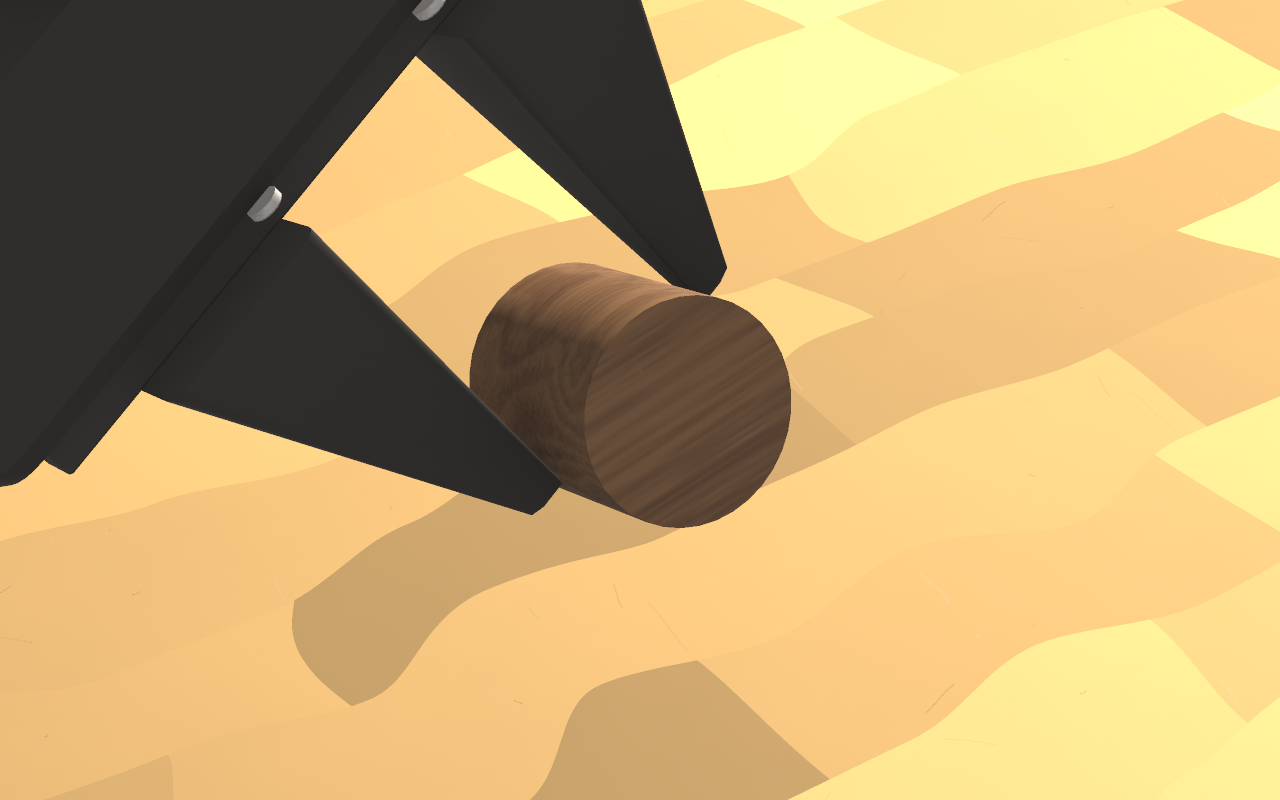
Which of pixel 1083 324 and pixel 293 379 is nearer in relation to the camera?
pixel 293 379

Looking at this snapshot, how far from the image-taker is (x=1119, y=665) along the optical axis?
40.89 inches

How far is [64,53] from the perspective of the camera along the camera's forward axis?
440 millimetres

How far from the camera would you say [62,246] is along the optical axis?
0.444 m

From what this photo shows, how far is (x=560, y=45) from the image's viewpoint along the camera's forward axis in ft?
1.546

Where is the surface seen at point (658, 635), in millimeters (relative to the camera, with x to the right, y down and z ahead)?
(5, 68, 1045)

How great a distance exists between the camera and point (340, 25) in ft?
1.497

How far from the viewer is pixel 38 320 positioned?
444 mm

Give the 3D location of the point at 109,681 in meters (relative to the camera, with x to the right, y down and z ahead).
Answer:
(-0.150, 0.080, 1.020)

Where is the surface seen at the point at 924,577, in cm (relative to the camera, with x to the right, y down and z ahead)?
(8.5, 5.3, 107.2)

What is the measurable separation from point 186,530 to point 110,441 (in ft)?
0.179

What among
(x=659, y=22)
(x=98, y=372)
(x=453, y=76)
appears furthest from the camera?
(x=659, y=22)

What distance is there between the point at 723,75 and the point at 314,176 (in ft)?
2.857

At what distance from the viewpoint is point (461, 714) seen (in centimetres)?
101.2

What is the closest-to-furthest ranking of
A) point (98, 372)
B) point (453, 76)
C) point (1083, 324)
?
1. point (98, 372)
2. point (453, 76)
3. point (1083, 324)

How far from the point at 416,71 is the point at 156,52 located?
0.885 metres

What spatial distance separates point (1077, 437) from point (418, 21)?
0.689 metres

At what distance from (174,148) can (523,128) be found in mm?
55

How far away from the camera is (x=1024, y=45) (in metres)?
1.356

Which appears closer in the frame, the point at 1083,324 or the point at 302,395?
the point at 302,395

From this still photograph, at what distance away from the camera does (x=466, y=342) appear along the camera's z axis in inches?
46.20

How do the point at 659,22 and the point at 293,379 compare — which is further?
the point at 659,22

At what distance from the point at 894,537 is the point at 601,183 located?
61.6 cm
